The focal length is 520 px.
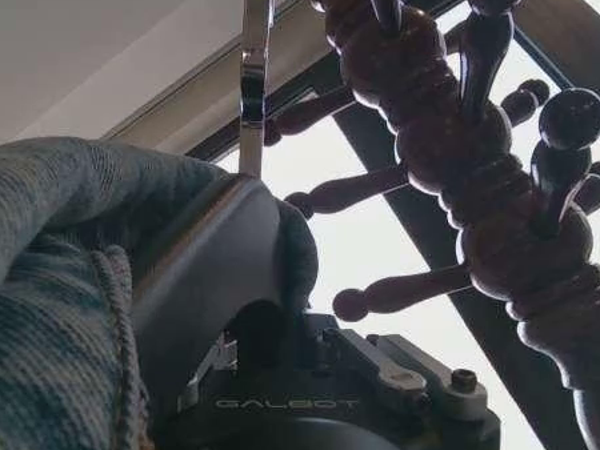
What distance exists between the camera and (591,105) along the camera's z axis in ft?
0.878

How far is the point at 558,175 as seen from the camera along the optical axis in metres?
0.299

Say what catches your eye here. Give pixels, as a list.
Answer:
- black hanger [211, 242]
- silver hook [252, 28]

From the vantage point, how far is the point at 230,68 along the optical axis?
62.51 inches

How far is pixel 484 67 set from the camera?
340mm

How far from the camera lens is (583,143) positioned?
10.85 inches

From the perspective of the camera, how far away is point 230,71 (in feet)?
5.212
